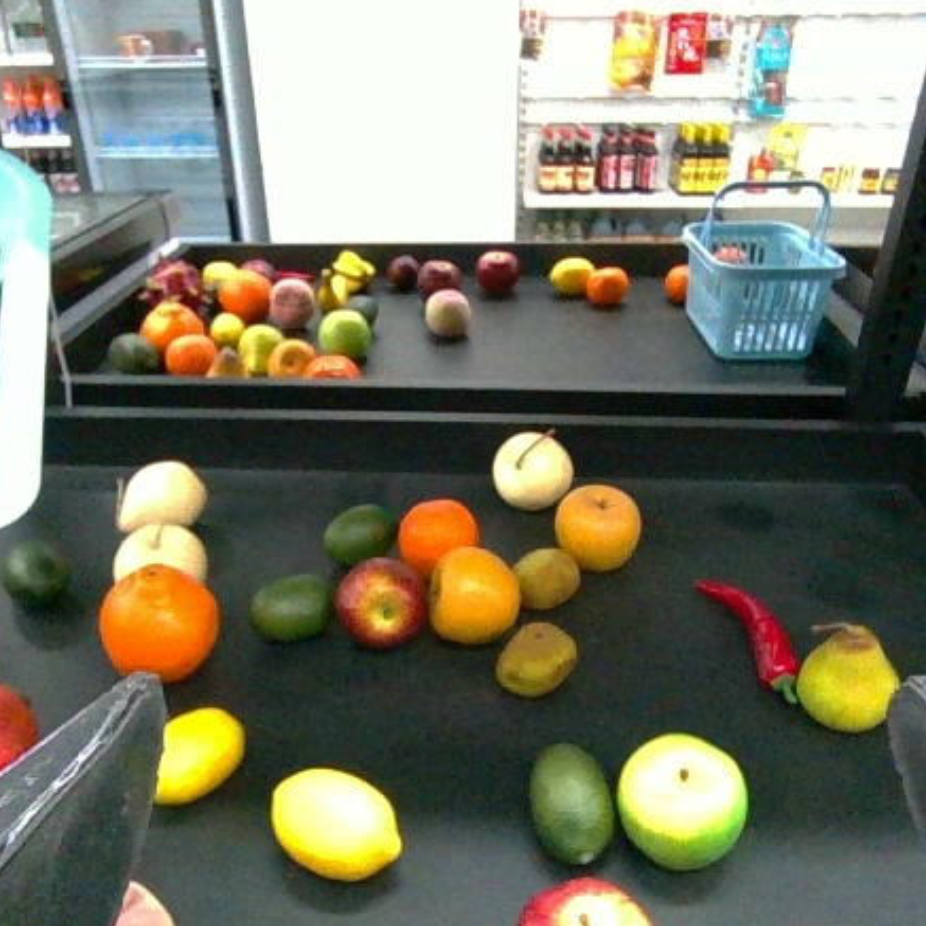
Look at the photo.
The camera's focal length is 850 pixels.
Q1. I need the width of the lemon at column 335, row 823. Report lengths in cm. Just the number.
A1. 8.6

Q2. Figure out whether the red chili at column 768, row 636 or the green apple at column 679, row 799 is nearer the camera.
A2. green apple

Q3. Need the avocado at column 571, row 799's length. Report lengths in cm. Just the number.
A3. 8.4

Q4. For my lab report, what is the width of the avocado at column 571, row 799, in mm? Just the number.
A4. 56

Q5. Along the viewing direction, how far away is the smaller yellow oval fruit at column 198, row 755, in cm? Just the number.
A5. 60.3

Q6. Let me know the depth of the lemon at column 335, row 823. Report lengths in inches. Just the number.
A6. 21.4

